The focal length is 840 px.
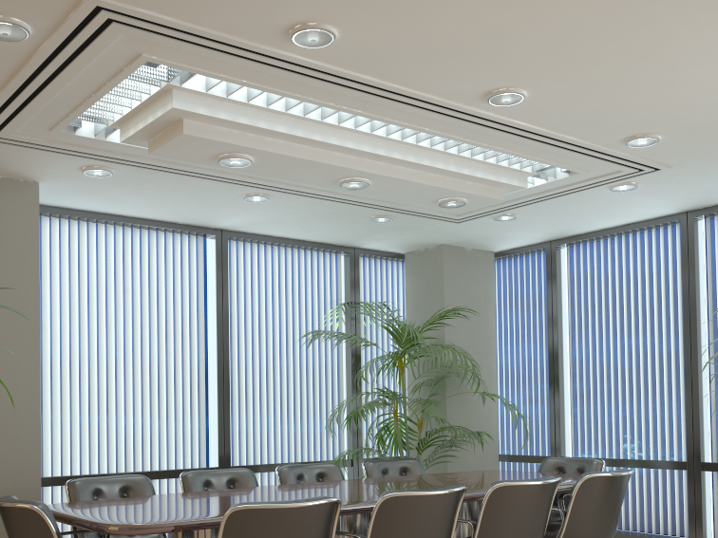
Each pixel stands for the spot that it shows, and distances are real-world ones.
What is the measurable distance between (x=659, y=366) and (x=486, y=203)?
273 centimetres

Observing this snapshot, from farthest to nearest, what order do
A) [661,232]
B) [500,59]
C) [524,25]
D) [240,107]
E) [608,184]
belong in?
[661,232]
[608,184]
[240,107]
[500,59]
[524,25]

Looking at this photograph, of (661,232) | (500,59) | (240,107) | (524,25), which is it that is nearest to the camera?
(524,25)

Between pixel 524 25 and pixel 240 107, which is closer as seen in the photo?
pixel 524 25

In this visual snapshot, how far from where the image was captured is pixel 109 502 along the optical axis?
4.89 metres

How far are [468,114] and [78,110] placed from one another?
2.27 metres

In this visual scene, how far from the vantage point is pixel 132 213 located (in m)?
7.37

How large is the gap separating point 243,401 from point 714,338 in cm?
439

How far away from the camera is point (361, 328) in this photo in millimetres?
9118

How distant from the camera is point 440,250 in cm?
903

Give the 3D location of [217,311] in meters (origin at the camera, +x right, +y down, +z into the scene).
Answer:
(-1.34, 0.40, 7.91)

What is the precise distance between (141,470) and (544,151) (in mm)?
4364

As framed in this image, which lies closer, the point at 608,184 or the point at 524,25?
the point at 524,25

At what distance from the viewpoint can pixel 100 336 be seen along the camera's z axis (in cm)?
725

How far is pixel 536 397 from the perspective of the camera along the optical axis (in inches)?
357

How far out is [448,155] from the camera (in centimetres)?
598

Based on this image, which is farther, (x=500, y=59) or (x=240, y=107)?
(x=240, y=107)

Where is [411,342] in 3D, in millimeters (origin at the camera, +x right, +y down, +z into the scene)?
(520, 722, 8272)

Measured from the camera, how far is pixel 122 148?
223 inches

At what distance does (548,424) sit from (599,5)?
5800 millimetres

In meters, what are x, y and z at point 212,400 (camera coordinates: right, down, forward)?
(-1.40, 1.25, 7.84)

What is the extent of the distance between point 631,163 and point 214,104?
3098 mm

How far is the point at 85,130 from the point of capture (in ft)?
17.7
